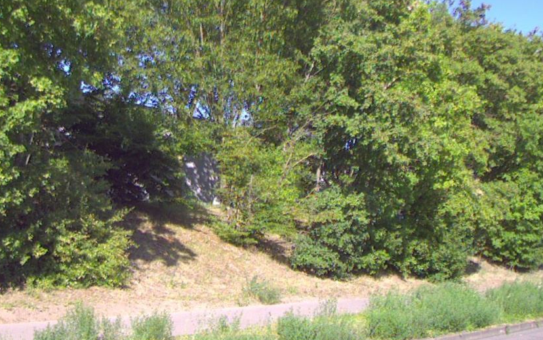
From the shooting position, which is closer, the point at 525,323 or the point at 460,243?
the point at 525,323

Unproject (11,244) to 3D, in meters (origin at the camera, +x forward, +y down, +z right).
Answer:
(10.60, 1.19, -4.44)

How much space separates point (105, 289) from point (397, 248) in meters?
11.2

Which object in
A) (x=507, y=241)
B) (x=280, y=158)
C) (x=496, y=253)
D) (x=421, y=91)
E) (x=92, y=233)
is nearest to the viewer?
(x=92, y=233)

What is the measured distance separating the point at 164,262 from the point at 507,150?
25.6 m

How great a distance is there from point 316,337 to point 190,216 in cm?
1116

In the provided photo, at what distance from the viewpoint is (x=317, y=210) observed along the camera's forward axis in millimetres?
18657

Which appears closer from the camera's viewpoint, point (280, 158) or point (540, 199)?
point (280, 158)

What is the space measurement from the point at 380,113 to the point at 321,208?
2802 millimetres

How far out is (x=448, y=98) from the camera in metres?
20.0

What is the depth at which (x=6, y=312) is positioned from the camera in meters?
9.70

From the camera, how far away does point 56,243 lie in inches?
460

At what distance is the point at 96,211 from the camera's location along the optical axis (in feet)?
42.9

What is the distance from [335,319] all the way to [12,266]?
19.3ft

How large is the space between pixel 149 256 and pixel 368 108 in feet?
26.2

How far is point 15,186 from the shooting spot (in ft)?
33.1

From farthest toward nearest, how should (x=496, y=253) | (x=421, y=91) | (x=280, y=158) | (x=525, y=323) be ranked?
1. (x=496, y=253)
2. (x=280, y=158)
3. (x=421, y=91)
4. (x=525, y=323)

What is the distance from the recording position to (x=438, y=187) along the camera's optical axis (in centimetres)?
2288

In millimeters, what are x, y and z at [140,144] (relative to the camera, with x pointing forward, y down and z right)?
(16164, -659, -3235)

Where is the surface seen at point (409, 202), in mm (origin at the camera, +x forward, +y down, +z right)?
(20729, 980, 3938)

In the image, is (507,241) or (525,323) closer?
(525,323)

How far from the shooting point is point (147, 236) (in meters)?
16.3

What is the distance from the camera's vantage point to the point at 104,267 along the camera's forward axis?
41.0ft
